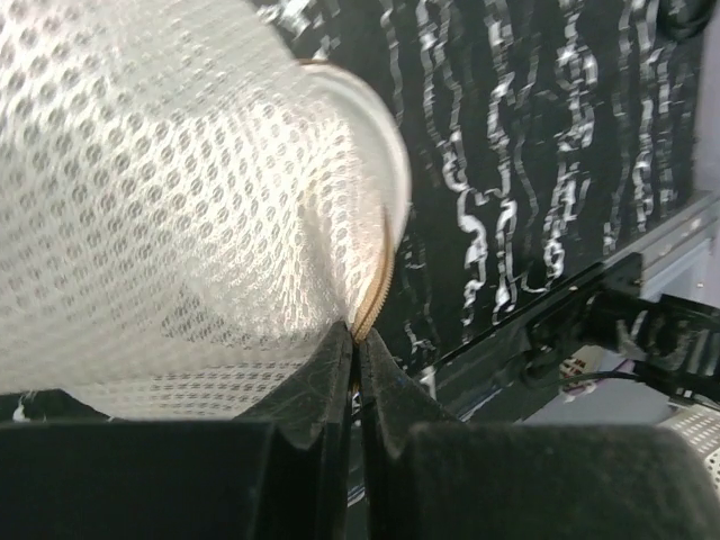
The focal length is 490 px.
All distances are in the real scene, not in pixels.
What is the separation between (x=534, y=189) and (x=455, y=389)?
19.0 centimetres

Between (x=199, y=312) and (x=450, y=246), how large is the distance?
0.261 meters

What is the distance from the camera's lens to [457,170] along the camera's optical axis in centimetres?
36.5

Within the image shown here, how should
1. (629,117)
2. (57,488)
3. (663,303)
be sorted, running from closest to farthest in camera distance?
(57,488) < (663,303) < (629,117)

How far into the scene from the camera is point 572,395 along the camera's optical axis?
0.556m

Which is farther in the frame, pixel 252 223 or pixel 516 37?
pixel 516 37

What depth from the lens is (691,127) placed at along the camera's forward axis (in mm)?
560

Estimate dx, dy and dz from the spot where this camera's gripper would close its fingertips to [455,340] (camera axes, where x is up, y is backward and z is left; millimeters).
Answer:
(-41, -265, -83)

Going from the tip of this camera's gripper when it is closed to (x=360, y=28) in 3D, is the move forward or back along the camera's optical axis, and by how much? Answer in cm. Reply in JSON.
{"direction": "forward", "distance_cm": 14.2}

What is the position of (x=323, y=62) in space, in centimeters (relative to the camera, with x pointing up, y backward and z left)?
(12.1, -28.4, 2.1)

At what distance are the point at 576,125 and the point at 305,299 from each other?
0.385m

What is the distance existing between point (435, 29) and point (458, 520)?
0.345m

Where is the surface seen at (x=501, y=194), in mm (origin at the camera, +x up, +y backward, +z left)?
(63, -401, -116)

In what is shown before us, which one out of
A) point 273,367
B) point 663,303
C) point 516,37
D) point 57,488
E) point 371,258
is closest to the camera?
point 57,488

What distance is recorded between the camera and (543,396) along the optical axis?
1.710ft

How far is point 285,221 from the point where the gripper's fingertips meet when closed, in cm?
4.0

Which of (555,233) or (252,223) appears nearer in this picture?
(252,223)

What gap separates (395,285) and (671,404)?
62.3cm

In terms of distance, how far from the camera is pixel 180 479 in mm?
31

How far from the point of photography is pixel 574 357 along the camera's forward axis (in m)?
0.535

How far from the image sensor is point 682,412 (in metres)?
0.766

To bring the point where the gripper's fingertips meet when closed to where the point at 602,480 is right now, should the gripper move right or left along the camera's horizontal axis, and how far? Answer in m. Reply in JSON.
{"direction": "right", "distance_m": 0.017}

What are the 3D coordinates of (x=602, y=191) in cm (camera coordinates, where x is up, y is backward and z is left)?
(7.9, -48.6, -24.4)

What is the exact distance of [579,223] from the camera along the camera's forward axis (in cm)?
47.7

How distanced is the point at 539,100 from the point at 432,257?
0.527 feet

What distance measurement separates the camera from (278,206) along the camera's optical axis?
5.66 inches

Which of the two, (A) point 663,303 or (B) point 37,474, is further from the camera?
(A) point 663,303
